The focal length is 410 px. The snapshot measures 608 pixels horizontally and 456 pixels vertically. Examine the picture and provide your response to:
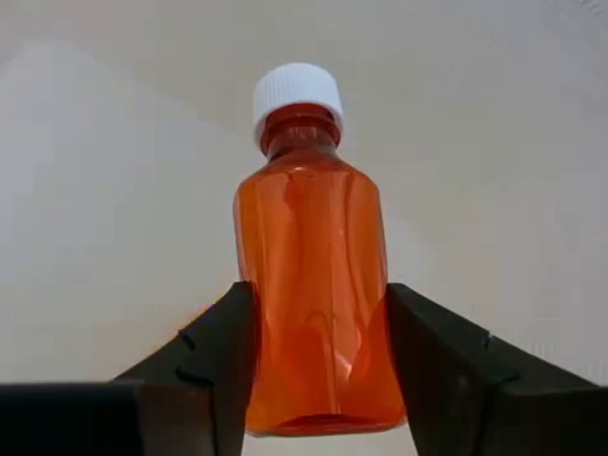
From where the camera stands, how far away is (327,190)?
10.0 cm

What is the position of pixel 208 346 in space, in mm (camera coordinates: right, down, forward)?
(-16, 20, 69)

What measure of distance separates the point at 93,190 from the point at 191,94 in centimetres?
9.3

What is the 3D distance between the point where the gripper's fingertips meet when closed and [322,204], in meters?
0.027

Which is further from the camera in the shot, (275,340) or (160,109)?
(160,109)

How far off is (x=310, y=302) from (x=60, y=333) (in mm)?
207

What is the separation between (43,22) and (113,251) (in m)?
0.150

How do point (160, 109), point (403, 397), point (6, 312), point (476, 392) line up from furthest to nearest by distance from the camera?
point (160, 109) → point (6, 312) → point (403, 397) → point (476, 392)

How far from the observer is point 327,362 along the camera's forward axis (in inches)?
3.46

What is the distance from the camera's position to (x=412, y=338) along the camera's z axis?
0.083 meters

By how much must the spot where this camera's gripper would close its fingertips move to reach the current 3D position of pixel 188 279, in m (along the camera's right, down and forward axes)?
(-0.080, 0.015, 0.154)

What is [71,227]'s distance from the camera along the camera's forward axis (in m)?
0.244

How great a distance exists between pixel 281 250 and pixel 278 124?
4.0 cm

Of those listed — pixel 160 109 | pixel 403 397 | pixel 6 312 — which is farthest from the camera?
pixel 160 109

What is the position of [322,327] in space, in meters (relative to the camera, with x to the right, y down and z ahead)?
(0.004, 0.022, 0.090)

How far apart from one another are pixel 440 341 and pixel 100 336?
22.7cm

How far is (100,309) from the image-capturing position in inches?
9.56

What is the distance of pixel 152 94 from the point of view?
26.9 cm

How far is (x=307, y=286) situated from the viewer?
0.305ft

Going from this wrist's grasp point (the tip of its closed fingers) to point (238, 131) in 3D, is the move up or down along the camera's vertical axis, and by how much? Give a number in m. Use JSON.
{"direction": "up", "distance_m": 0.087}

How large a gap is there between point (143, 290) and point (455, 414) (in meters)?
0.224

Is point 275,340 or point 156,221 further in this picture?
point 156,221

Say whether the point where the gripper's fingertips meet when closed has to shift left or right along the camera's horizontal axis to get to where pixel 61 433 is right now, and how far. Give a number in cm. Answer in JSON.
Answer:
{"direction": "left", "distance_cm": 2.4}

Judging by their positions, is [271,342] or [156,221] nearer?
[271,342]

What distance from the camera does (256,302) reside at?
0.095m

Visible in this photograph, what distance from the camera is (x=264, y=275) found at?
96mm

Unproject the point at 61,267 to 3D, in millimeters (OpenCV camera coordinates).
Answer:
(-148, 24, 239)
